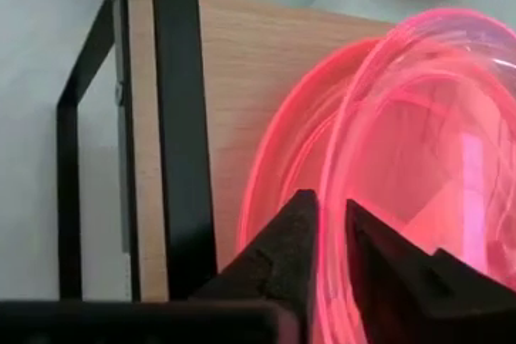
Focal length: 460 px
The camera is separated from the translucent hot-pink divided plate at pixel x=447, y=144 by 16.3 cm.
To grasp the translucent hot-pink divided plate at pixel x=447, y=144, the jaws have to slide right.
